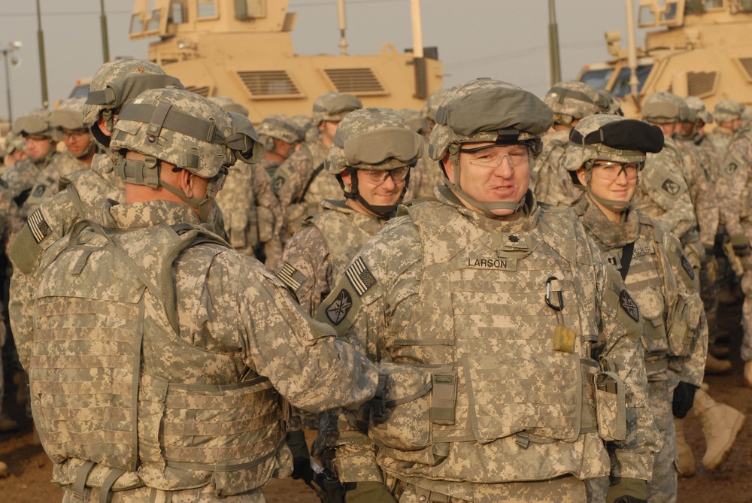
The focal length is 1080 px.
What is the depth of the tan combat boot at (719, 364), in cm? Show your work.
Opposite edges: (705, 364), (731, 364)
True size ≈ 25.3 cm
Size in pixels = 731 - 705 = 26 px
Distance from the camera = focal length · true size / size in pixels = 1080 · 25.3 / 26 = 1050.9 cm
